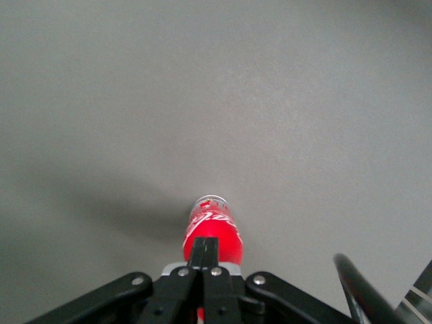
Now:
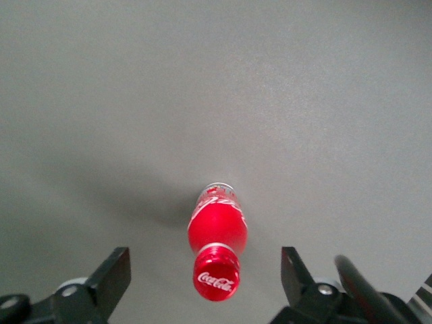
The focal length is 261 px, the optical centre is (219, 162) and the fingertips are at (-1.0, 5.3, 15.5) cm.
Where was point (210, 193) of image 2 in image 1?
[204, 207]
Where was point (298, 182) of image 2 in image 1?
[289, 192]
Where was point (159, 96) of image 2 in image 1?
[151, 108]
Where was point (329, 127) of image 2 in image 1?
[317, 138]
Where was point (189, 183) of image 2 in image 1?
[181, 196]
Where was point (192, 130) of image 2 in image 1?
[183, 143]
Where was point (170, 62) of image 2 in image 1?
[160, 75]
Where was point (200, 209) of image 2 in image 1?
[195, 226]
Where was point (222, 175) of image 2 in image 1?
[214, 187]
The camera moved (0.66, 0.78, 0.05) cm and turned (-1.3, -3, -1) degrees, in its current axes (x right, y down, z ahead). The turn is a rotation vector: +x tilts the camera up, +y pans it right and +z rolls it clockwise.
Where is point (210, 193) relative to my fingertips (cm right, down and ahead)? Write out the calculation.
Same point in image 1: (204, 207)
Lens distortion: small
Without the rotation = (204, 207) rotated by (1.3, 3, 1) degrees = (217, 201)
Parallax in y = 201 - 193 = 8 px, too small to triangulate
Depth ≈ 24.8 cm
Right of the camera = (x - centre x) · depth / focal length = (210 - 219) · 24.8 / 261 = -0.9 cm
Down from the camera = (y - centre y) · depth / focal length = (193 - 162) · 24.8 / 261 = 2.9 cm
Offset = (right, down, depth) - fingertips = (-0.9, 2.9, 24.8) - (-1.0, 5.3, 15.5) = (0.1, -2.4, 9.3) cm
Between the fingers? no
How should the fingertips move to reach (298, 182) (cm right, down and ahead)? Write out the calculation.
Same point in image 1: (289, 192)
Lens distortion: small
Without the rotation = (289, 192) rotated by (1.3, 3, 1) degrees = (303, 188)
Parallax in y = 188 - 182 = 6 px, too small to triangulate
Depth ≈ 32.4 cm
Right of the camera = (x - centre x) · depth / focal length = (298 - 219) · 32.4 / 261 = 9.8 cm
Down from the camera = (y - centre y) · depth / focal length = (182 - 162) · 32.4 / 261 = 2.5 cm
Offset = (right, down, depth) - fingertips = (9.8, 2.5, 32.4) - (-1.0, 5.3, 15.5) = (10.8, -2.8, 16.9) cm
Between the fingers? no
